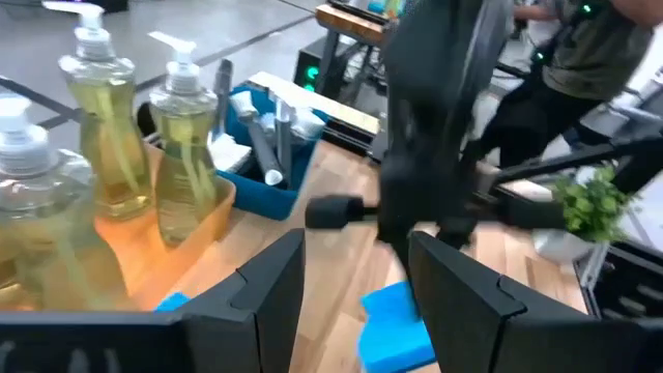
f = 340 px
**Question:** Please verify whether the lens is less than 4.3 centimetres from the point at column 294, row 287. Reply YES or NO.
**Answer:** NO

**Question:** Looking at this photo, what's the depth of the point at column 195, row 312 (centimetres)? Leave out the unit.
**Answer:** 5.8

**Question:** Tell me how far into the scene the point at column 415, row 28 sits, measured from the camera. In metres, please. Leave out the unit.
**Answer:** 0.191

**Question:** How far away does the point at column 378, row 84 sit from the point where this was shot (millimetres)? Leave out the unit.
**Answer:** 2853

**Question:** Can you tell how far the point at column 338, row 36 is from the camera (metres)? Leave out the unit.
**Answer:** 1.663

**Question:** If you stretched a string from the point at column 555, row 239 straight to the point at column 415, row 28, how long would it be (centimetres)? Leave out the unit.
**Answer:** 53.3

